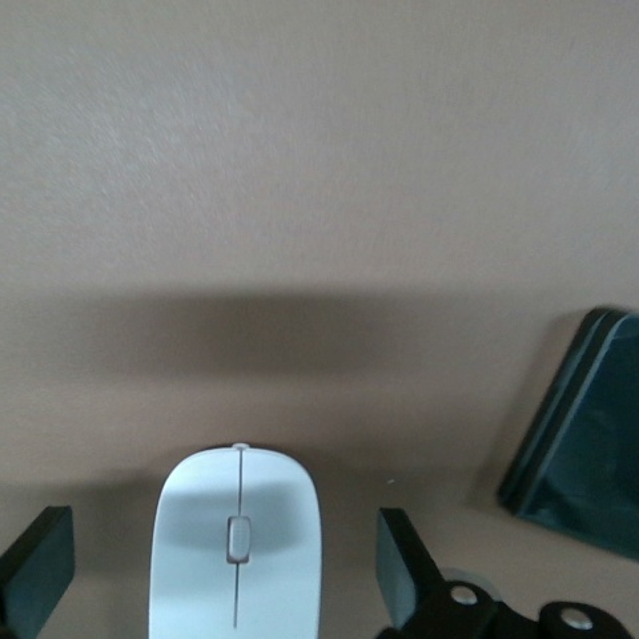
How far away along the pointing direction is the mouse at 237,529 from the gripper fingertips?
0.5 cm
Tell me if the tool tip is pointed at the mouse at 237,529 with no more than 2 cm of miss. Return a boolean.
True
